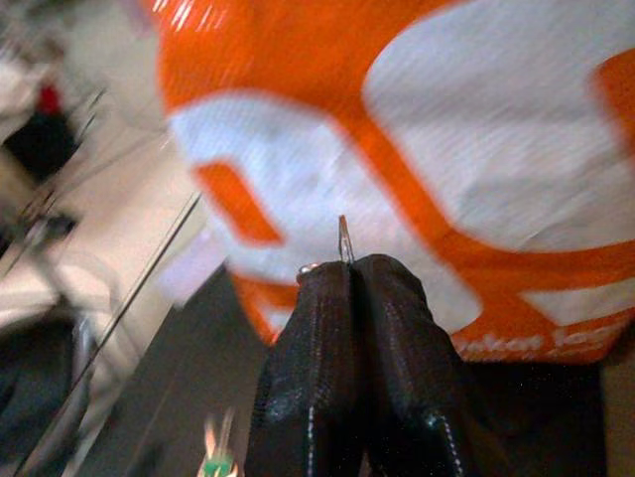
Going by depth from the camera, is the point at (363, 22) the nearer one relative to the point at (190, 121)? Answer: yes
Distance from camera to the point at (124, 407) minus distance to the point at (615, 63): what is it, in meters? Roughly is fine. Answer: about 0.21 meters
distance camera the point at (516, 214)
Answer in meters. Roughly is fine. Answer: about 0.15 meters
